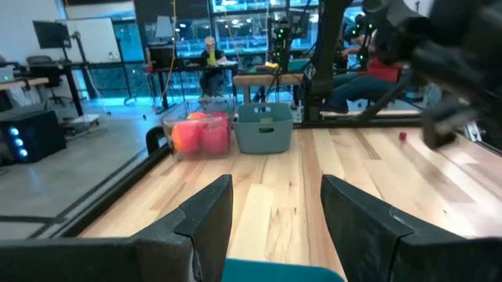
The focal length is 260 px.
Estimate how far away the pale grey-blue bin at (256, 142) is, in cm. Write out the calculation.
Physical size ≈ 13.0 cm
Opposite edges: (234, 129), (292, 127)
Size in pixels = √((292 − 234)² + (129 − 127)²) = 58 px
Depth = focal length × physical size / size in pixels = 260 × 13.0 / 58 = 58.3 cm
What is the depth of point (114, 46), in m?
4.58
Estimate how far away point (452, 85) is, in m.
0.27
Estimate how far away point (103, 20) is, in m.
4.45
